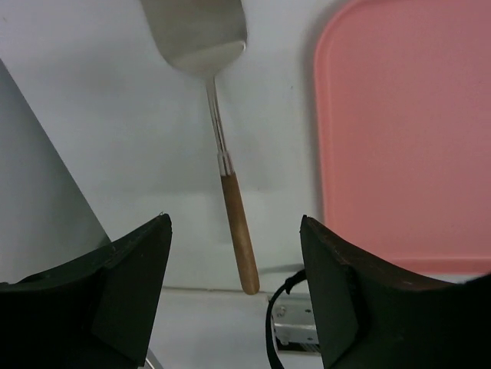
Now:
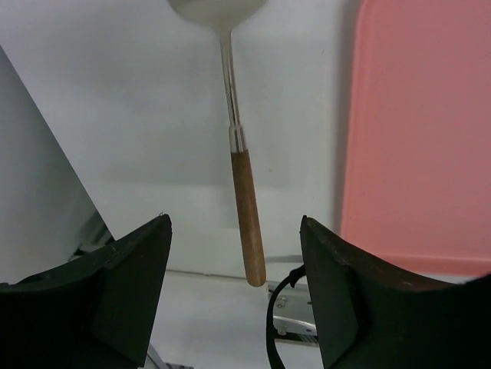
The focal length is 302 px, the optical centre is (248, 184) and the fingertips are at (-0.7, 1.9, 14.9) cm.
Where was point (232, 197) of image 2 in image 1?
[224, 214]
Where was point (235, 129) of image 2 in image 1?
[222, 156]
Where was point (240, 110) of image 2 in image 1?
[225, 138]
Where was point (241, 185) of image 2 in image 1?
[231, 204]
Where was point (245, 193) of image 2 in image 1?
[235, 211]
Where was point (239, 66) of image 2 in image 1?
[223, 102]
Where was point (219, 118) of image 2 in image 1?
[207, 142]
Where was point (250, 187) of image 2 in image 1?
[239, 205]
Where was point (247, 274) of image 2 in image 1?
[242, 283]
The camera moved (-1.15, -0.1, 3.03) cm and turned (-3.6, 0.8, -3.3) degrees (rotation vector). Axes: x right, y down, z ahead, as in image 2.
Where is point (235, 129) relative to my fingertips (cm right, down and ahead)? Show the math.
Match in image 1: (222, 156)
Lens distortion: small
With the camera's turn undone = (222, 156) rotated by (3.6, -0.8, 3.3) degrees = (220, 135)
Disparity in x = 220 − 235 = -15 px
Pixels from centre = 220 − 248 = -28 px
Depth = (focal length × move right − pixels from centre × move ahead) ÷ disparity = (302 × (-1.15) − (-28) × 3.03) ÷ (-15) = (-347.3 − (-84.84)) ÷ (-15) = -262.46 ÷ (-15) = 17.5 cm
Right of the camera = (x − centre x) × depth ÷ focal length = (235 − 248) × 17.5 ÷ 302 = -0.8 cm
Down from the camera = (y − centre y) × depth ÷ focal length = (129 − 184) × 17.5 ÷ 302 = -3.2 cm
From the fingertips = (right, down, depth) − fingertips = (-0.8, -3.2, 17.5) − (-0.7, 1.9, 14.9) = (-0.1, -5.1, 2.6) cm
Between the fingers? no
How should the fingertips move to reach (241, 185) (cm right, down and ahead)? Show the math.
Match in image 1: (231, 204)
Lens distortion: small
With the camera's turn undone = (231, 204) rotated by (3.6, -0.8, 3.3) degrees = (226, 184)
Disparity in x = 226 − 241 = -15 px
Pixels from centre = 226 − 248 = -22 px
Depth = (focal length × move right − pixels from centre × move ahead) ÷ disparity = (302 × (-1.15) − (-22) × 3.03) ÷ (-15) = (-347.3 − (-66.66)) ÷ (-15) = -280.64 ÷ (-15) = 18.7 cm
Right of the camera = (x − centre x) × depth ÷ focal length = (241 − 248) × 18.7 ÷ 302 = -0.4 cm
Down from the camera = (y − centre y) × depth ÷ focal length = (185 − 184) × 18.7 ÷ 302 = 0.1 cm
From the fingertips = (right, down, depth) − fingertips = (-0.4, 0.1, 18.7) − (-0.7, 1.9, 14.9) = (0.3, -1.8, 3.8) cm
Between the fingers? no
